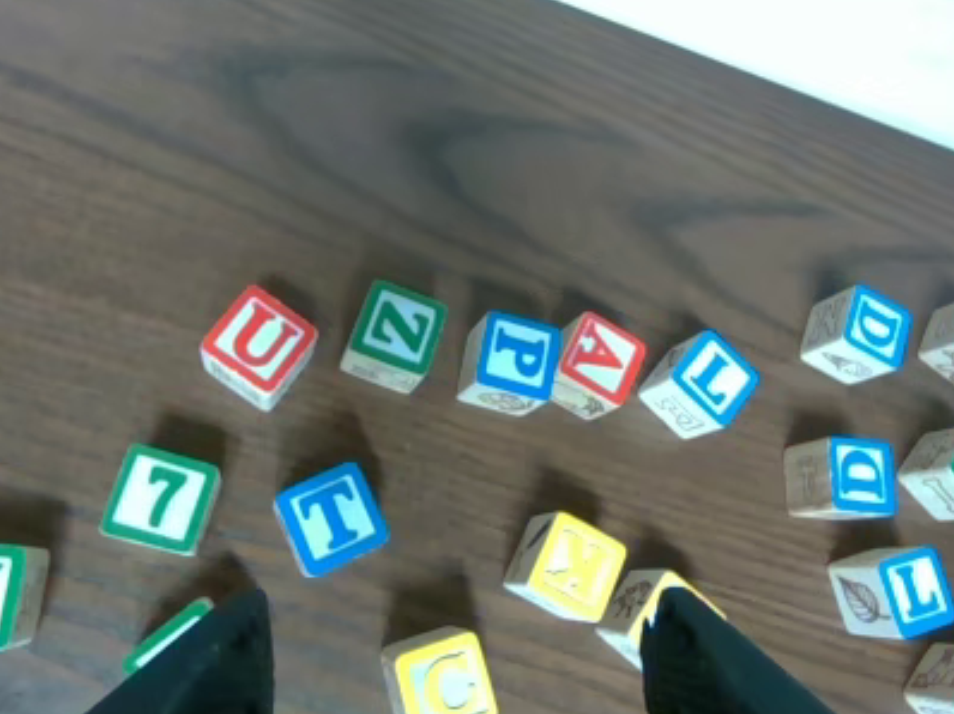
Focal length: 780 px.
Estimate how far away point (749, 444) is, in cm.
34.4
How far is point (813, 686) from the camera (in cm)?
32.1
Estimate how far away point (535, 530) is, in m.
0.295
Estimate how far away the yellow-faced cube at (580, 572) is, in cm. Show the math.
Physical size ≈ 3.7 cm
Edges: (521, 543), (613, 589)
Size in the image = √((613 − 521)² + (589 − 543)²) = 103 px
Distance = focal length × physical size / size in the image = 780 × 3.7 / 103 = 28.0 cm
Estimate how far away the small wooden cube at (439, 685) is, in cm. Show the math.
Physical size ≈ 3.2 cm
Edges: (392, 701), (485, 670)
Size in the image = √((485 − 392)² + (701 − 670)²) = 98 px
Distance = focal length × physical size / size in the image = 780 × 3.2 / 98 = 25.5 cm
